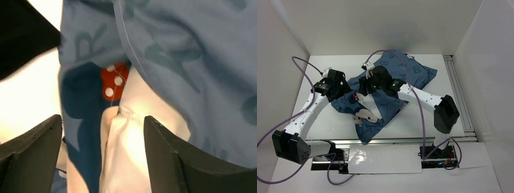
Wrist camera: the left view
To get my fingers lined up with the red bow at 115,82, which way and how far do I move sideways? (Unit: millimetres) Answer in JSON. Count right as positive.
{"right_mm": 12}
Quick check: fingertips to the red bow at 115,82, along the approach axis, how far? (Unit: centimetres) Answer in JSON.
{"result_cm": 9.4}
